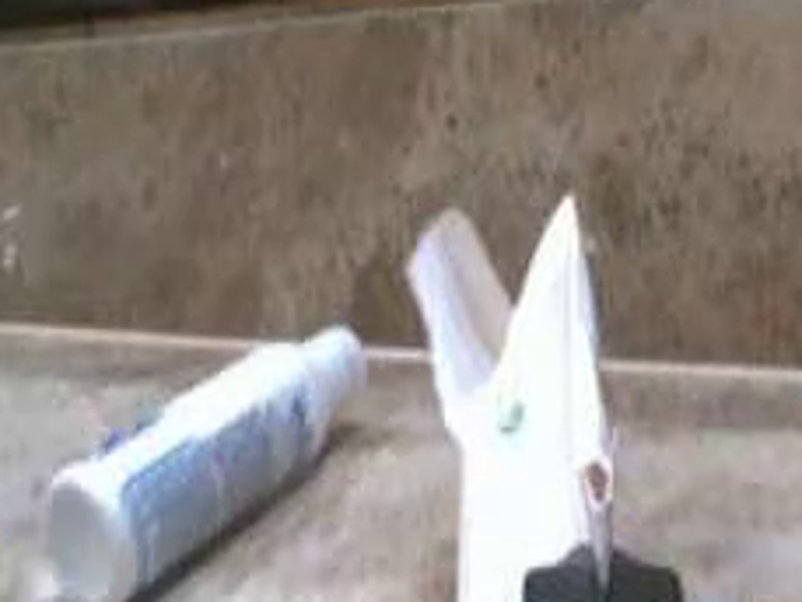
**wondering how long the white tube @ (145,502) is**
13.6 centimetres

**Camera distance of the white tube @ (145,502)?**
36.7 centimetres

